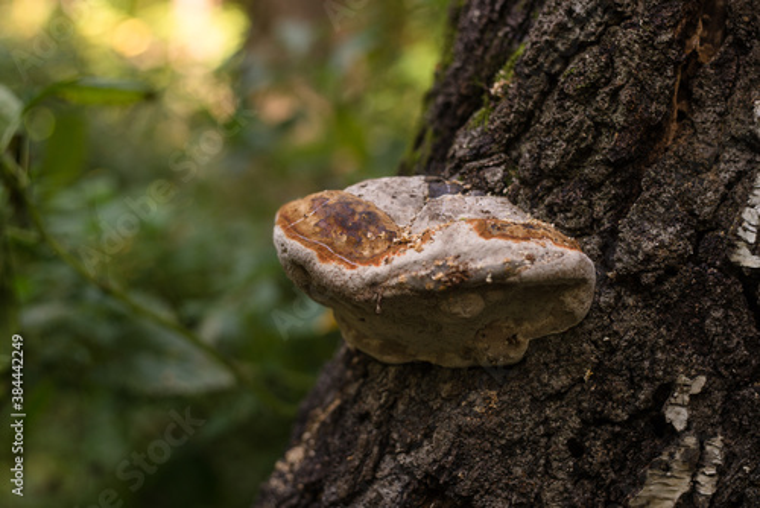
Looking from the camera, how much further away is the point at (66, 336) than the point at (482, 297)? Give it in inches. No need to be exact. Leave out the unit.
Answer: 9
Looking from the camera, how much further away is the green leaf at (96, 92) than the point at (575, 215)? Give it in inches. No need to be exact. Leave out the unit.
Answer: 5
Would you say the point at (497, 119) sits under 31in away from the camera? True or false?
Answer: True.
